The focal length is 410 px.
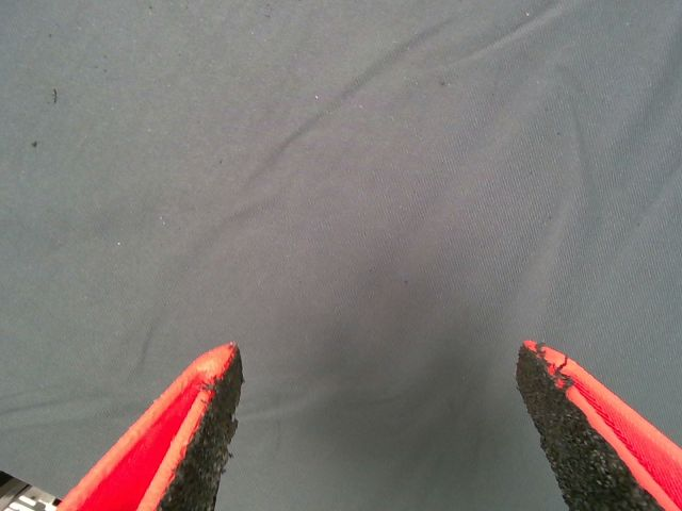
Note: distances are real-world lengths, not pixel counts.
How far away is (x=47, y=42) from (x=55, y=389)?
0.16m

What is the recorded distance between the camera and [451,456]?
0.712 ft

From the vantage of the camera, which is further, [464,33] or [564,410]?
[464,33]

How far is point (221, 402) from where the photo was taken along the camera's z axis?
8.2cm

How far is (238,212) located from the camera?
0.628 ft

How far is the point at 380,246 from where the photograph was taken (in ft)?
0.65

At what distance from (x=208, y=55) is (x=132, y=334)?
0.14 metres

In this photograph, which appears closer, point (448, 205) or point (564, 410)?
point (564, 410)

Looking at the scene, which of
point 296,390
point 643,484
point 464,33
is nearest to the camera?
point 643,484

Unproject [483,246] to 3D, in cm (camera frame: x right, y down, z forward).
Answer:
(6.8, -0.8, 20.0)

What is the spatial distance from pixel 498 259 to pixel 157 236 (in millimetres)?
163

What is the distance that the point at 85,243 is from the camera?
0.19 m

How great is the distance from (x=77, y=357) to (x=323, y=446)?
0.429 feet

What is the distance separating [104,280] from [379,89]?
0.16m

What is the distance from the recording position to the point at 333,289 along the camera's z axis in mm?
200

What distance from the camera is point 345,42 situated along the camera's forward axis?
0.18 meters

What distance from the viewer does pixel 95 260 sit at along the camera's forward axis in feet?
0.63

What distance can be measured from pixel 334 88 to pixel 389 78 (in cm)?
2.5

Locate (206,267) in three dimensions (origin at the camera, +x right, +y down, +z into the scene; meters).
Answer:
(-0.065, 0.002, 0.195)

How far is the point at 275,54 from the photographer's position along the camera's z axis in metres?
0.18

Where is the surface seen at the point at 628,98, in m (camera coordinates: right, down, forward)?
(0.134, -0.078, 0.191)

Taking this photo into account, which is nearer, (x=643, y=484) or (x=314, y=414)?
(x=643, y=484)

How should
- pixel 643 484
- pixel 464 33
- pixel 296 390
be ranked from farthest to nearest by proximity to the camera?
pixel 296 390
pixel 464 33
pixel 643 484
